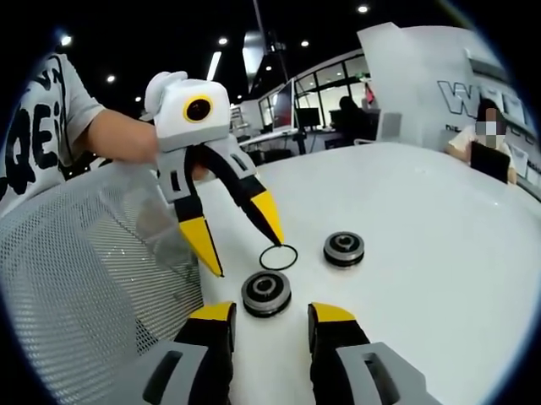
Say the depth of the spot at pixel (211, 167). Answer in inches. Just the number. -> 7.1
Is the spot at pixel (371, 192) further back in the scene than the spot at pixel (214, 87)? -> yep
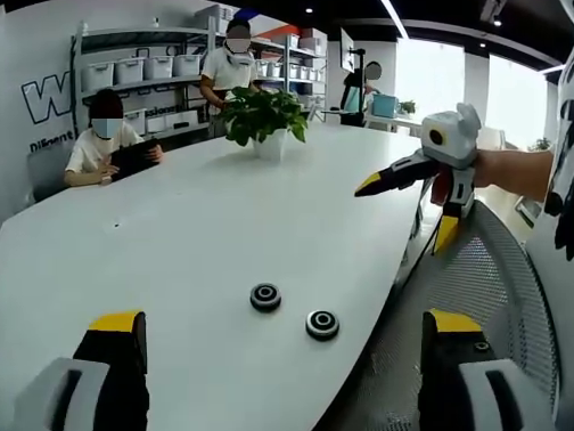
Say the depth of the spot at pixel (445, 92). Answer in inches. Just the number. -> 151.2
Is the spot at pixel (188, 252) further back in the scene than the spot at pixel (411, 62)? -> nope
